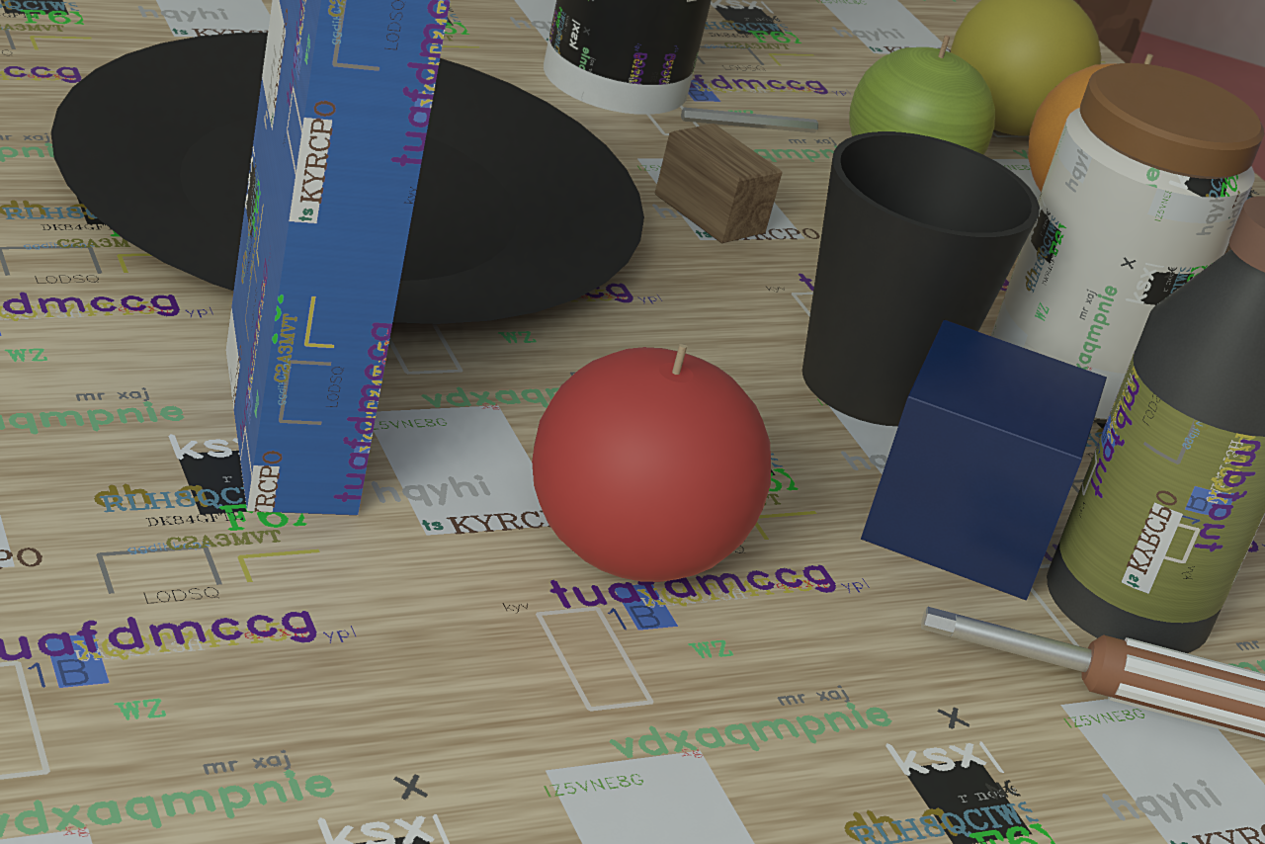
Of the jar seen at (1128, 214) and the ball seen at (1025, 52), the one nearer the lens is the jar.
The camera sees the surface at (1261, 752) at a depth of 72.1 cm.
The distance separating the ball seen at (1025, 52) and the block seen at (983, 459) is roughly 36.0 cm.
